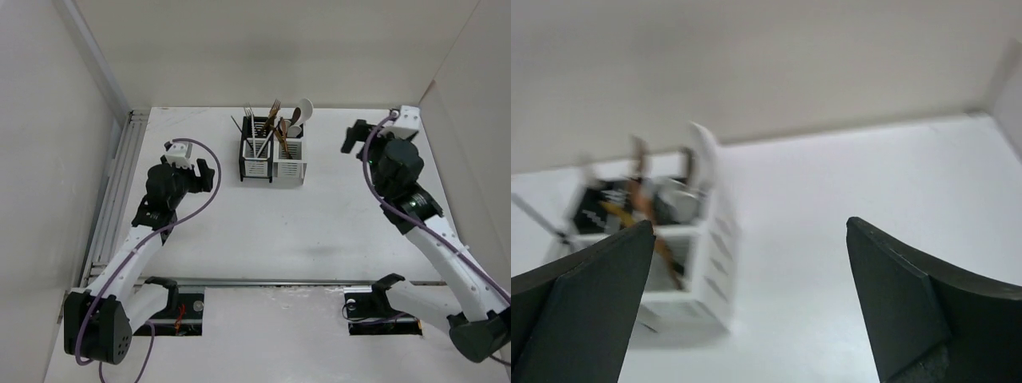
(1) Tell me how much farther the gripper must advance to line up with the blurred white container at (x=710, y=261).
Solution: Around 10.9 cm forward.
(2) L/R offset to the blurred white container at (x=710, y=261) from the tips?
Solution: Best guess: 5.6 cm to the left.
